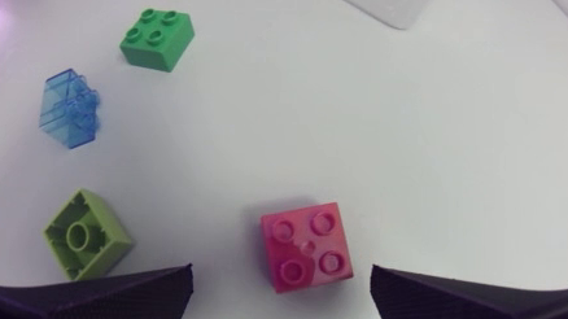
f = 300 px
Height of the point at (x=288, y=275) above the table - 1.9 centimetres
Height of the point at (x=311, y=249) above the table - 1.9 centimetres
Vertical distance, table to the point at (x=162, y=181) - 0.0 centimetres
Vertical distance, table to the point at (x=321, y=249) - 1.8 centimetres
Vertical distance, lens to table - 13.4 centimetres
